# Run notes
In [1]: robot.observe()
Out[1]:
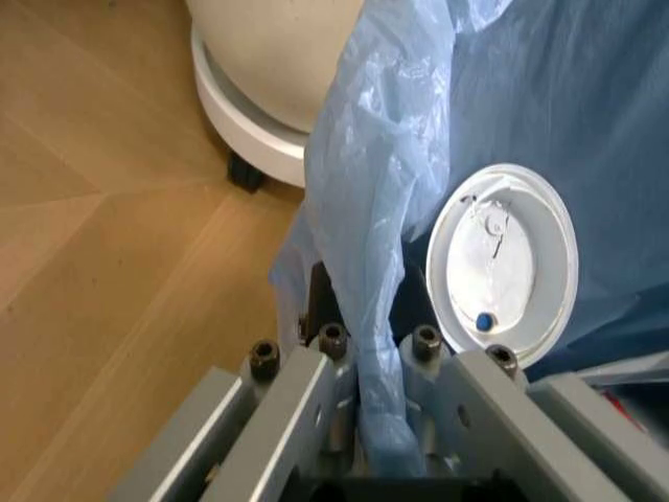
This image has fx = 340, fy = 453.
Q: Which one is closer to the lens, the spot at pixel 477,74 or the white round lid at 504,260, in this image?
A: The spot at pixel 477,74.
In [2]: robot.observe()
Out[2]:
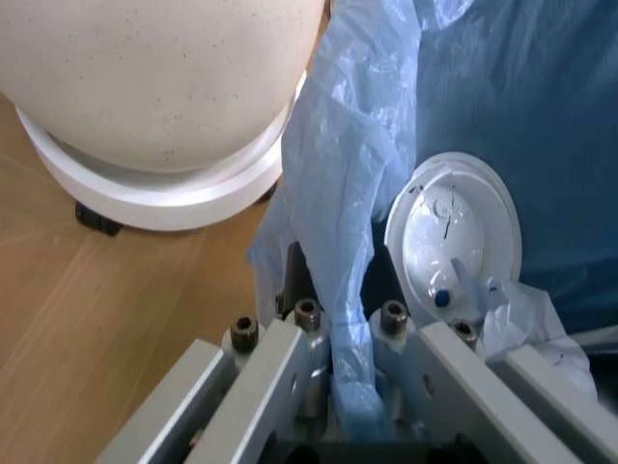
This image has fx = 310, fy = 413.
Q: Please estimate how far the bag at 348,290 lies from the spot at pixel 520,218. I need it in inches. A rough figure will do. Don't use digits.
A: Six inches.
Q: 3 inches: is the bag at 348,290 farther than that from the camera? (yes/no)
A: Yes.
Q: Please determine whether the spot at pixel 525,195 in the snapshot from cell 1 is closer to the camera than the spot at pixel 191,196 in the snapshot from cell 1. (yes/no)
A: Yes.
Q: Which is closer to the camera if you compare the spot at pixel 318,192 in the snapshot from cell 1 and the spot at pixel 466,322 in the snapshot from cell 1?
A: The spot at pixel 318,192 in the snapshot from cell 1.
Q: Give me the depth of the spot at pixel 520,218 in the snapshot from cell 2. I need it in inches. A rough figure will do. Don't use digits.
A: Eight inches.
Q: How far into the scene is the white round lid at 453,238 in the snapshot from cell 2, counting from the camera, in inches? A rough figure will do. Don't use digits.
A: Eight inches.
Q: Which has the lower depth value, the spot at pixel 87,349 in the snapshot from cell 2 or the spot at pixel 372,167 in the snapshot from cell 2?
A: The spot at pixel 372,167 in the snapshot from cell 2.
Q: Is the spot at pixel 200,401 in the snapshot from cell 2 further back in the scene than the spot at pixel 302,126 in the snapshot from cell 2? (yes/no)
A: No.
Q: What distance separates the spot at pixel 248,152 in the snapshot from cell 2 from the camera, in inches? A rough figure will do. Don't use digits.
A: Sixteen inches.
